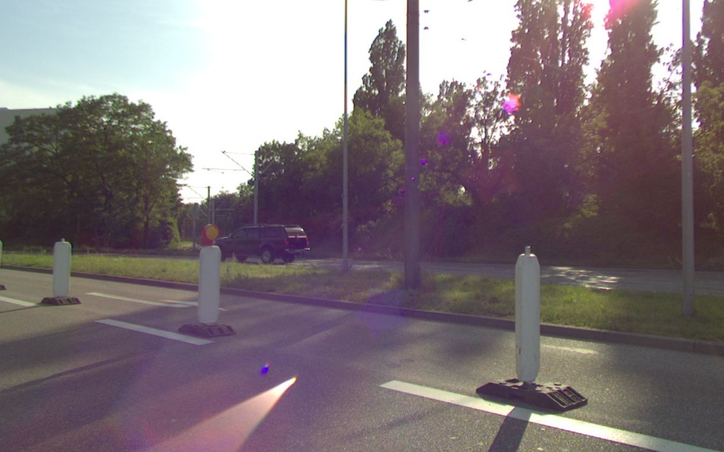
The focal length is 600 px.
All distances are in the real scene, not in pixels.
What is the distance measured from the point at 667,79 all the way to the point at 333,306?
90.7ft

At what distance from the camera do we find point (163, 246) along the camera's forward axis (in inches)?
1999

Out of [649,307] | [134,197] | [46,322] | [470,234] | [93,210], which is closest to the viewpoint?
[649,307]

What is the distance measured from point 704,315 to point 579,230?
21.5m

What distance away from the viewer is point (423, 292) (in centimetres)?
1168

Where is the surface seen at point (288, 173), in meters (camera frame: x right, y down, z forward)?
(-6.85, -4.79, 56.05)

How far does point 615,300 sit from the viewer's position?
9.97 meters

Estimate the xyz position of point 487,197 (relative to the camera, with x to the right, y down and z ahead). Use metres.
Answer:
(7.92, -1.75, 37.65)

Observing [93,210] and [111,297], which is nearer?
[111,297]

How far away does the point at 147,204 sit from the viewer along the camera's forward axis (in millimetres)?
48781

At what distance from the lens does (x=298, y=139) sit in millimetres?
54952

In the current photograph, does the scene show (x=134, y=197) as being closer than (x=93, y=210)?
Yes

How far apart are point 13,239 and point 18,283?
166ft

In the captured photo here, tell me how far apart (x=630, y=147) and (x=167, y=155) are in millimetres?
37250

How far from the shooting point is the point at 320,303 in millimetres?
10856

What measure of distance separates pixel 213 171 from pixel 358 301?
1273 inches

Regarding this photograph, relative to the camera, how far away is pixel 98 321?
9787 mm

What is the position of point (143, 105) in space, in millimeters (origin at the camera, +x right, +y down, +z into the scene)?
(-20069, -10768, 55320)

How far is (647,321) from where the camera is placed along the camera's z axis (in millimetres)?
7521

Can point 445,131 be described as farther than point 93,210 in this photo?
No

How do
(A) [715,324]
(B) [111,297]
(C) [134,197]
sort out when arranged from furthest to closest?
(C) [134,197] → (B) [111,297] → (A) [715,324]

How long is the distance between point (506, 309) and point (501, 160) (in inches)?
975

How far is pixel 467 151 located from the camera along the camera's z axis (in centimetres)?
3467
